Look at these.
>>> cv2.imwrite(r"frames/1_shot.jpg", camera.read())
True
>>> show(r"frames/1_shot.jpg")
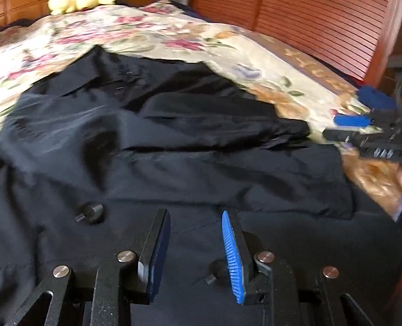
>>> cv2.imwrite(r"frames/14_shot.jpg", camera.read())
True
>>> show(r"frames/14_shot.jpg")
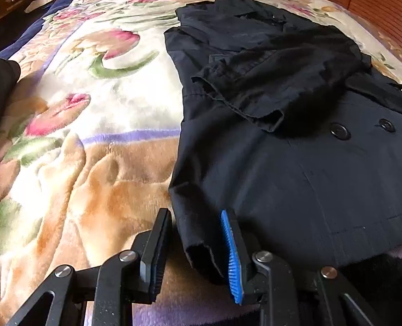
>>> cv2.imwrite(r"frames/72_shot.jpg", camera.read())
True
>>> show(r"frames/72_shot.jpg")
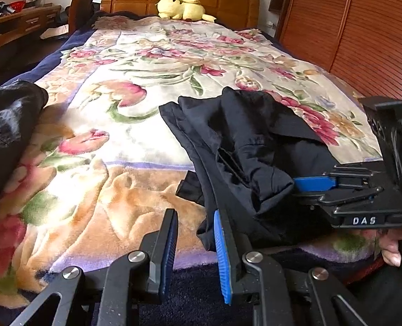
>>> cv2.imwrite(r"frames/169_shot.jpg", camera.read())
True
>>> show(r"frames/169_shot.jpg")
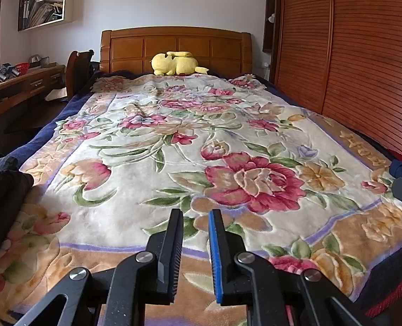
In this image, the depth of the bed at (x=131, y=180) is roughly 51.0 centimetres.
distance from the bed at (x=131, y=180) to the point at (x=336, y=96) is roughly 118.7 centimetres
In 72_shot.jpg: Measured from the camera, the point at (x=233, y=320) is 15.6 centimetres away.
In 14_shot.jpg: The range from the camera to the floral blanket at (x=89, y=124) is 19.6 centimetres.
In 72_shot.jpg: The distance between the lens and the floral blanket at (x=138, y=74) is 54.7 centimetres.
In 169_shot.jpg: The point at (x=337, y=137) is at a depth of 76.1 centimetres.
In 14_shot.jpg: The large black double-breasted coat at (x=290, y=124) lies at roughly 18.5 centimetres from the camera.
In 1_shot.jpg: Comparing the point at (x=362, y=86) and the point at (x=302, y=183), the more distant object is the point at (x=362, y=86).
